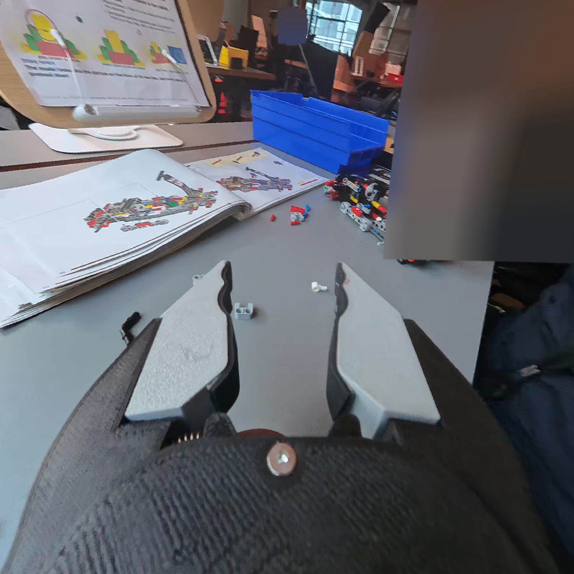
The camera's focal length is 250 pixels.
Query: The blue bin at (315,128): more than 40 cm from the lens or not? Return JSON.
Result: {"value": true}
Query: How long would a straight line from the grey table at (277,246) to the blue bin at (315,128) be, in cm? Return JSON.
Result: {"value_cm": 37.2}
Query: Estimate how far the open instruction booklet at (117,214) lies from point (371,422) in the physical scene. (Unit: cm) Return JSON.
Result: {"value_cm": 32.6}
Query: Quick one: depth of the open instruction booklet at (117,214), in cm? Return JSON.
Result: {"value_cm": 28.0}
Query: From the camera, how far is the grey table at (277,246), in cm? Return JSON.
Result: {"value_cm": 31.4}
